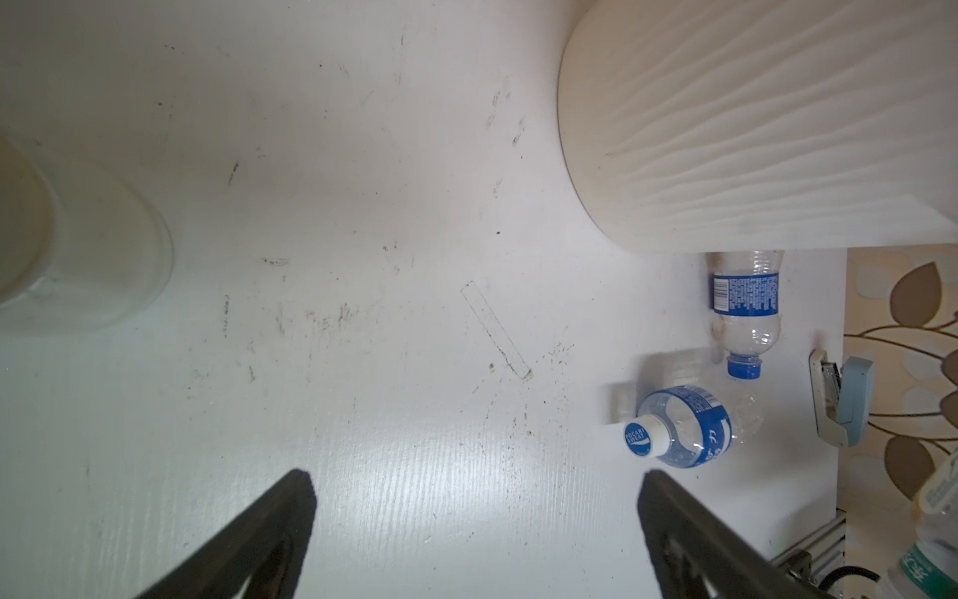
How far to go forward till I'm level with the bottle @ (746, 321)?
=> around 240 mm
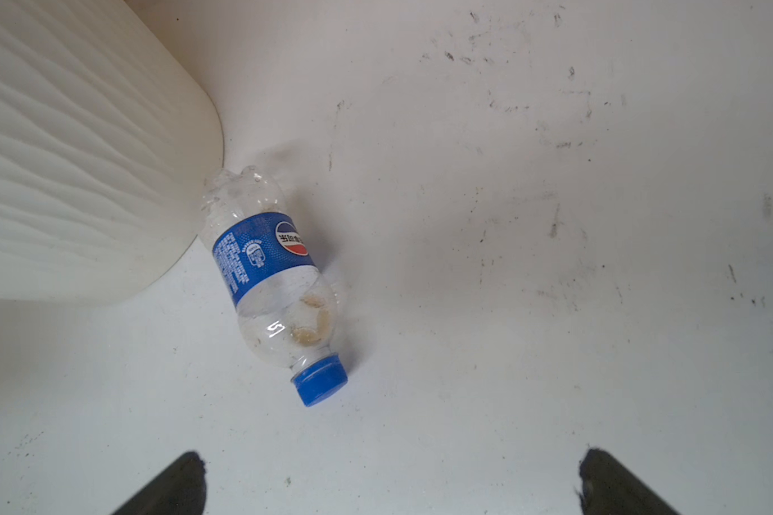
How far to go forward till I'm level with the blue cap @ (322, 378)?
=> around 110 mm
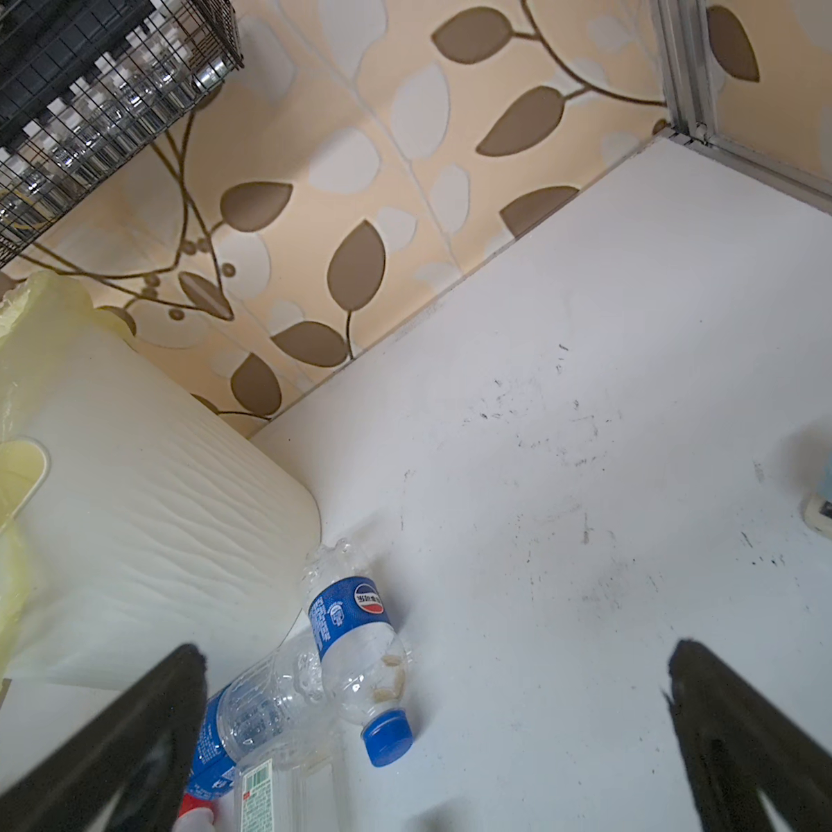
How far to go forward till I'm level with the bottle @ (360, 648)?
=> around 162 mm
